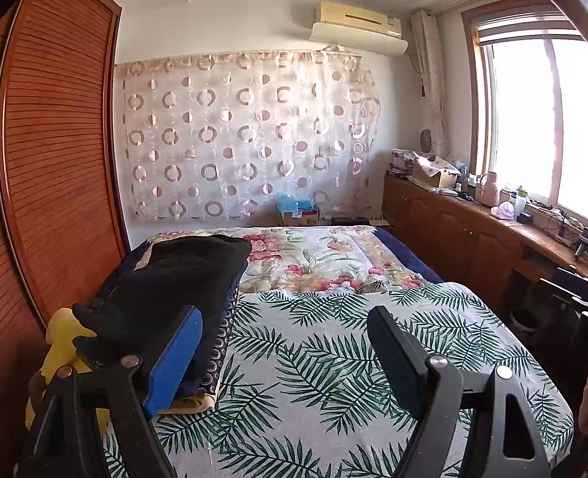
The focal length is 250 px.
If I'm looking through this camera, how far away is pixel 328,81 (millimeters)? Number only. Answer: 1755
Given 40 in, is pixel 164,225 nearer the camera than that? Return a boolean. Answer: False
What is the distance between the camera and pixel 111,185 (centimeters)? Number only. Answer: 96.2
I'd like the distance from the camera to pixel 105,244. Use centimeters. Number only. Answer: 92.1
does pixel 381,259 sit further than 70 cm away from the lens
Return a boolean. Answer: True
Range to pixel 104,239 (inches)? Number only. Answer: 35.9
